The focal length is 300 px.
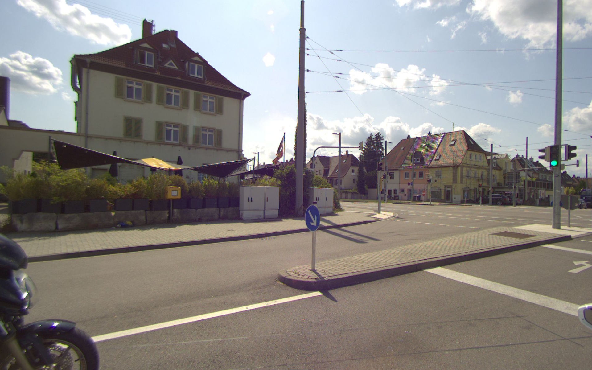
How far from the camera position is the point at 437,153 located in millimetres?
55782

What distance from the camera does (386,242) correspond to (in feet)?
26.2

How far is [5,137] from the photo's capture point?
2080 centimetres

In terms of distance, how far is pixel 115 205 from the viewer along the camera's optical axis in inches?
431

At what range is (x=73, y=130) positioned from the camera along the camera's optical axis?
74.8 feet

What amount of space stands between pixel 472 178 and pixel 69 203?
58380 millimetres

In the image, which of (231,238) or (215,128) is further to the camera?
(215,128)

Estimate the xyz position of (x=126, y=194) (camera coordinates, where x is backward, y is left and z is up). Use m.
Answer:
(-11.20, 6.34, -0.26)

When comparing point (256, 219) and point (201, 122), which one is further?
point (201, 122)

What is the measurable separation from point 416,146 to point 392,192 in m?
10.2

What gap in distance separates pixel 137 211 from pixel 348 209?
39.9 ft

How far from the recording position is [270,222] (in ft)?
40.1

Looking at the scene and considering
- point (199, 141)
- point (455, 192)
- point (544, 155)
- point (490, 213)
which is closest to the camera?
point (544, 155)

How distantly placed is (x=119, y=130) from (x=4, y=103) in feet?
44.8

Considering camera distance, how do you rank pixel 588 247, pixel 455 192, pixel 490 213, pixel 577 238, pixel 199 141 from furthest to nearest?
1. pixel 455 192
2. pixel 199 141
3. pixel 490 213
4. pixel 577 238
5. pixel 588 247

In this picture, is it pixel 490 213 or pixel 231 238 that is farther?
pixel 490 213

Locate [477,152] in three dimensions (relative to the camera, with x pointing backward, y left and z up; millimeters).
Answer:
(-55047, -32558, 6063)

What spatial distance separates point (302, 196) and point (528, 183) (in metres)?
55.4

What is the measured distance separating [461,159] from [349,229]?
48724 mm

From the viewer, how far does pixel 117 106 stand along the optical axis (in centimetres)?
2432

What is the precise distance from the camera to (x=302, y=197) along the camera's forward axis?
17.3 metres

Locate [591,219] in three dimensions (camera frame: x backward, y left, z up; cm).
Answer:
(-1416, -1368, -147)

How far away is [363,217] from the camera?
14583 mm
